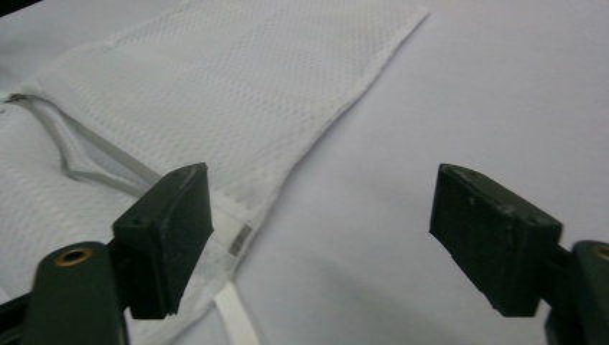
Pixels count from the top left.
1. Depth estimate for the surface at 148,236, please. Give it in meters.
The depth is 0.066 meters.
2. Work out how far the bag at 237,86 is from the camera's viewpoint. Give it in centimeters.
About 26.3 centimeters.
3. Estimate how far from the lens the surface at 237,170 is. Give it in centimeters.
Approximately 20.0 centimeters.
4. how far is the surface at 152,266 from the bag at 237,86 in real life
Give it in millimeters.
I'd say 217 millimeters.
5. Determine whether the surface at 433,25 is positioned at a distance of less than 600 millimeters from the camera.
yes
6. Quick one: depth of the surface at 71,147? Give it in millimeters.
Somewhere near 231 millimeters.
